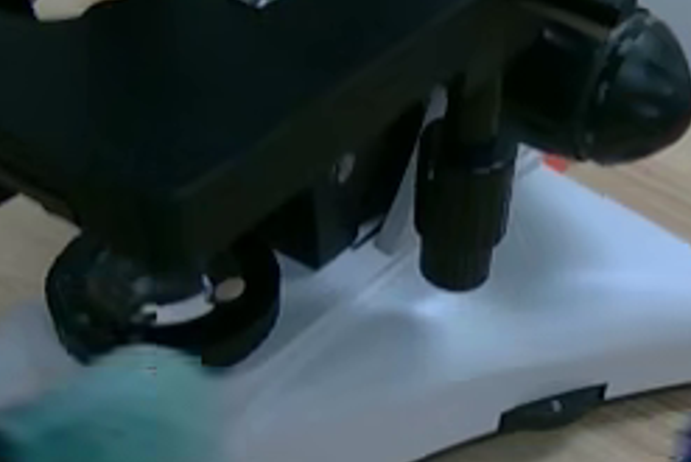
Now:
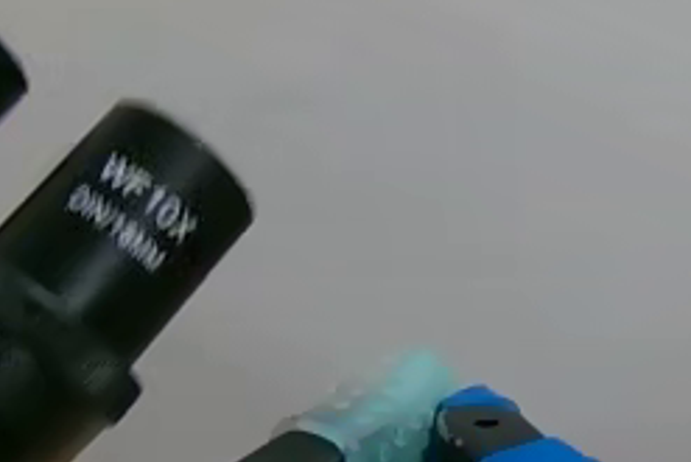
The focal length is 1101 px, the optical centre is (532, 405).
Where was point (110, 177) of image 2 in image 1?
out of view
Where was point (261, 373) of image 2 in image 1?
out of view
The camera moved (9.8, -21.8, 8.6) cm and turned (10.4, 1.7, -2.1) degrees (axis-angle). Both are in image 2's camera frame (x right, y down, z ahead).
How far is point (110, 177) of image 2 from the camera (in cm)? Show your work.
Same point in image 1: out of view, so can't triangulate
Depth ≈ 16.0 cm
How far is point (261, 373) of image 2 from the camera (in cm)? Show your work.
Same point in image 1: out of view, so can't triangulate
Depth ≈ 121.6 cm
